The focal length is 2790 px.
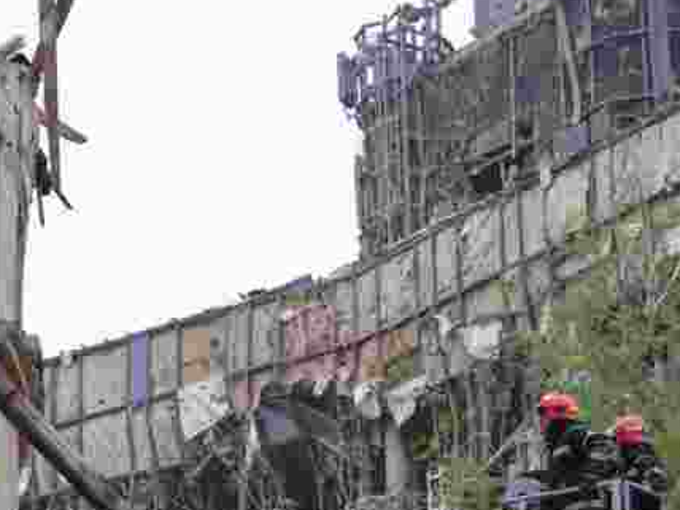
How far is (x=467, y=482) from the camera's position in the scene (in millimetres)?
28462

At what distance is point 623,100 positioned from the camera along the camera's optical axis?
175 ft

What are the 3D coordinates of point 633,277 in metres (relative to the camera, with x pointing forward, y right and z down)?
(30.31, 3.19, 0.24)

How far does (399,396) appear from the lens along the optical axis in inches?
2043

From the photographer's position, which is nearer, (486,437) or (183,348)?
(486,437)

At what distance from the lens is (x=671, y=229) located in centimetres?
4385

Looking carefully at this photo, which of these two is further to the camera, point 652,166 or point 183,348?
point 183,348

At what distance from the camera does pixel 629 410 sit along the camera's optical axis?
2696 cm

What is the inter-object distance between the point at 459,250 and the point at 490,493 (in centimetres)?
2207

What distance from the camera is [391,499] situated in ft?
153

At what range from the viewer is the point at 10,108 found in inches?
1064

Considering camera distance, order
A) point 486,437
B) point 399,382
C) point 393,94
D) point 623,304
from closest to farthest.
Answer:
1. point 623,304
2. point 486,437
3. point 399,382
4. point 393,94

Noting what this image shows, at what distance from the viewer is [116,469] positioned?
58.5 metres

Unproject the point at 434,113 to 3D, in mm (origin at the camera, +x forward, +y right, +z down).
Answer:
(60069, 2032, -3039)

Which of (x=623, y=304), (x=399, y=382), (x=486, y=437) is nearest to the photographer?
(x=623, y=304)

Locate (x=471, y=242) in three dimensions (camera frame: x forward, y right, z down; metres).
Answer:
(49.89, 2.34, -0.23)

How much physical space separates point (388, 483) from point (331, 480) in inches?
160

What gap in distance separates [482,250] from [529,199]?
5.79ft

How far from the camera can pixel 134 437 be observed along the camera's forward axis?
58.2 m

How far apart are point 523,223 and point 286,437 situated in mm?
9140

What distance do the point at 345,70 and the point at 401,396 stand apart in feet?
41.6

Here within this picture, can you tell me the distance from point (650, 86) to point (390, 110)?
29.2 feet
